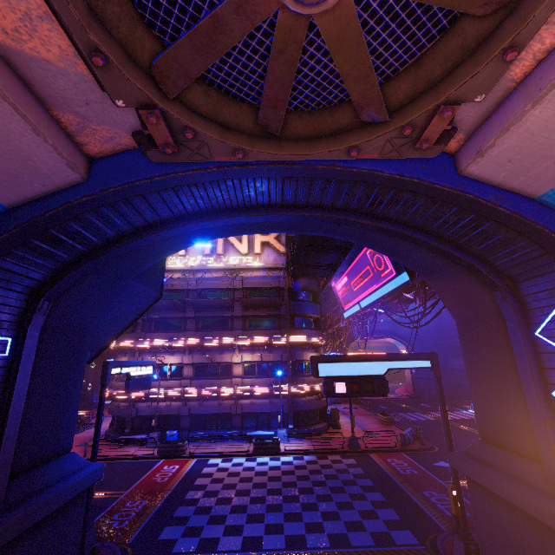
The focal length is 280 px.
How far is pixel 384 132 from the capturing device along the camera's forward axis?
467cm

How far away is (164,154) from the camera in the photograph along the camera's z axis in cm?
500

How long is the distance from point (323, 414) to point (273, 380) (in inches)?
276

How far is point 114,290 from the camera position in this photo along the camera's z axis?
33.3ft

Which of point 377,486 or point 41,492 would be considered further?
point 377,486

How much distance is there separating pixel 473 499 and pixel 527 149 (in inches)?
401

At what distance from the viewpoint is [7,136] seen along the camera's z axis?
447 cm

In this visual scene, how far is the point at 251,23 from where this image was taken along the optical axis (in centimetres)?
329

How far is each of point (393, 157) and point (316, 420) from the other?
28.6m

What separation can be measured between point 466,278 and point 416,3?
758cm

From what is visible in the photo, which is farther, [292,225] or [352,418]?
[352,418]

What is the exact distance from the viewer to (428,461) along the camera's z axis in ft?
65.5

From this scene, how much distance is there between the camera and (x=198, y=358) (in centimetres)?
2808

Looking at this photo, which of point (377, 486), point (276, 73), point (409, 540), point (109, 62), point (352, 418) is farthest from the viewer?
point (352, 418)

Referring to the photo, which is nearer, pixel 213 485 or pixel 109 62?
pixel 109 62

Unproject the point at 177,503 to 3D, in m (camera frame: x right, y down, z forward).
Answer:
(-5.42, 12.22, 15.02)

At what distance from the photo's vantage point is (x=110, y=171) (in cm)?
593

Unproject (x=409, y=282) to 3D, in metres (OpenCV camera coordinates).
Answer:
(6.94, 0.25, 14.57)

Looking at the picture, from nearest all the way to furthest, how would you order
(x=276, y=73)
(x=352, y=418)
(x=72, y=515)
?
(x=276, y=73), (x=72, y=515), (x=352, y=418)

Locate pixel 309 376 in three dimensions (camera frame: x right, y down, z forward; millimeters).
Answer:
(3199, 10036, 28047)

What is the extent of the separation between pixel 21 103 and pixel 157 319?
27.9m

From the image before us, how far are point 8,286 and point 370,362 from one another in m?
11.9

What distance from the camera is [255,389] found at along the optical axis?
26.5m
